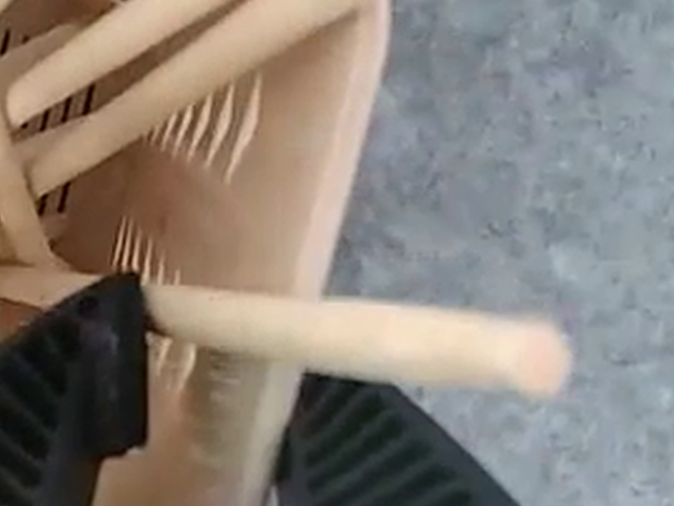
Depth of the point at [580, 126] from the viewer, in centimeters? Digits only. 27.6
Is the point at [640, 482] more in the foreground than the point at [38, 394]? (Y/N) N
Which is farther from the spot the photo was taken from, the point at [494, 21] or the point at [11, 462]? point at [494, 21]
What's the range from the camera to the point at [477, 216], in centimeters? Digits only. 27.2
Is the point at [617, 96] in excess of 20 cm from the lens? (Y/N) Y
